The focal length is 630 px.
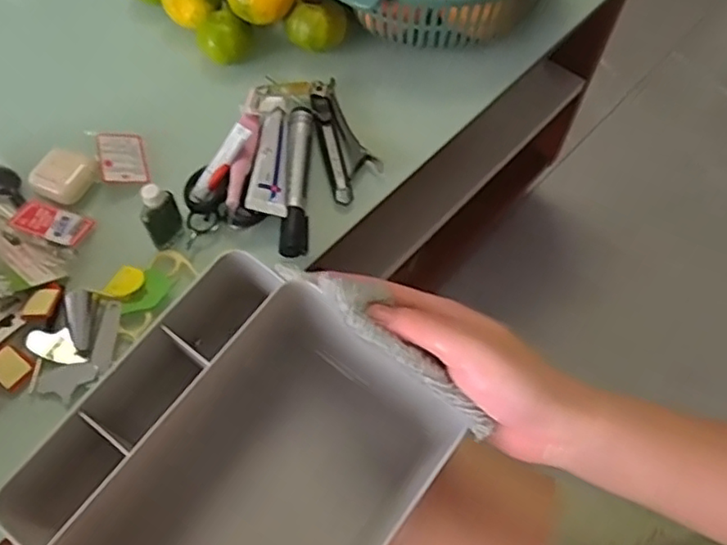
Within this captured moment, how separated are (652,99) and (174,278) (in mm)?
1040

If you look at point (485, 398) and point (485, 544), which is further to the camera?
point (485, 544)

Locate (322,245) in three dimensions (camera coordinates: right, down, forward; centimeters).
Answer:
(-3.1, -2.0, 46.0)

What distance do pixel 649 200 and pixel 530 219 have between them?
183 mm

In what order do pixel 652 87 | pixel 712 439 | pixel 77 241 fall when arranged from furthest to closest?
1. pixel 652 87
2. pixel 77 241
3. pixel 712 439

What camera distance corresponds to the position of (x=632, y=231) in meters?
0.985

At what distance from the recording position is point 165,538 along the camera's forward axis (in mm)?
354

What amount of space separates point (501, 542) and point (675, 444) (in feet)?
0.488

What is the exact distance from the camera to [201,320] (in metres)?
0.397

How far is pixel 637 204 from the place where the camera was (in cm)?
98.8

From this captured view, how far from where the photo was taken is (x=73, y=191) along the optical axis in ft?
1.518

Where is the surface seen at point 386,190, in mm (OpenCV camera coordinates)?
(18, -64, 491)

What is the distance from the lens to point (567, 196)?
97.6 centimetres

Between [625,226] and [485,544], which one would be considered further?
[625,226]

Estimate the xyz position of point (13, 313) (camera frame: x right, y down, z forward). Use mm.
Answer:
(-235, 28, 411)

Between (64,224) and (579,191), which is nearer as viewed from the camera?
(64,224)

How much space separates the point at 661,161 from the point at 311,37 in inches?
28.68

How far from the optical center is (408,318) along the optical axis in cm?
30.8

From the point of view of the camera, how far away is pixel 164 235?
0.443 metres

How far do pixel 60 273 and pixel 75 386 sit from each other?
0.294 feet

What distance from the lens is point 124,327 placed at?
415 millimetres

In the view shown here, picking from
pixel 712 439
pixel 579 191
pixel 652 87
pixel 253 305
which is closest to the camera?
pixel 712 439

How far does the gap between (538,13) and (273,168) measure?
294 mm
